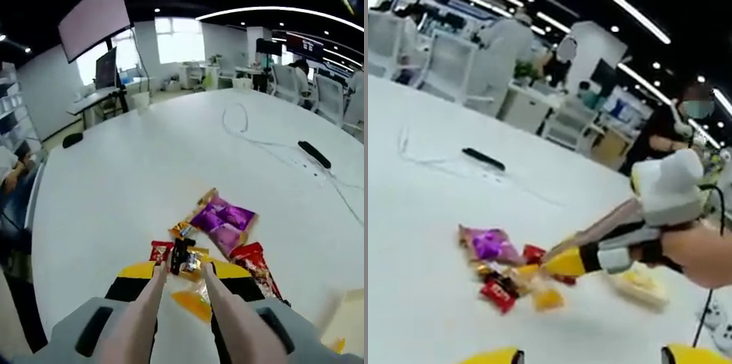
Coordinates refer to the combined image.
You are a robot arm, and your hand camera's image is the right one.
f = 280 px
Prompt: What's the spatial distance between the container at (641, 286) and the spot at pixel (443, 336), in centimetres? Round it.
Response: 39 centimetres or so.

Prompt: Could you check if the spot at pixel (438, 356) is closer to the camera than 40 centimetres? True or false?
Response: true

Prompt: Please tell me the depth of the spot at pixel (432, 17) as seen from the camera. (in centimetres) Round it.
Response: The depth is 499 centimetres.

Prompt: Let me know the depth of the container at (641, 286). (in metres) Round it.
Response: Roughly 0.50 metres from the viewpoint.

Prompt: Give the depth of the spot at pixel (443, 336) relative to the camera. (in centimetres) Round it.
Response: About 24 centimetres.

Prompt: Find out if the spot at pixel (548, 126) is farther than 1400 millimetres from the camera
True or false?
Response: true

